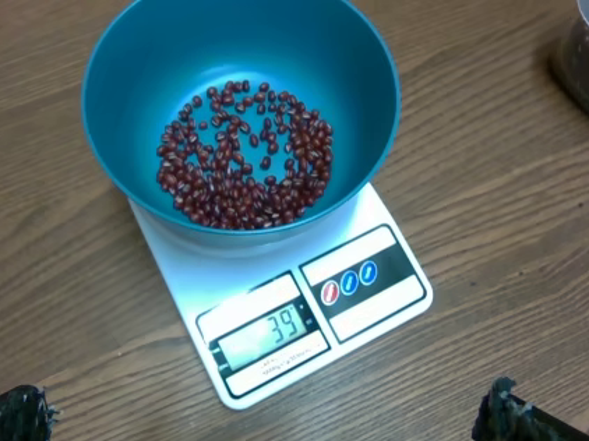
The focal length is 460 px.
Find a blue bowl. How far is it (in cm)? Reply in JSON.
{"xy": [122, 84], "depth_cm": 26.5}
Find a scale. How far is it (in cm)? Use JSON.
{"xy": [187, 265], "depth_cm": 29.0}
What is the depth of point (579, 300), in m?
0.31
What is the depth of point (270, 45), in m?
0.30
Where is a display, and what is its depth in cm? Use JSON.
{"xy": [268, 332], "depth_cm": 28.2}
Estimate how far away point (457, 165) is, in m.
0.34
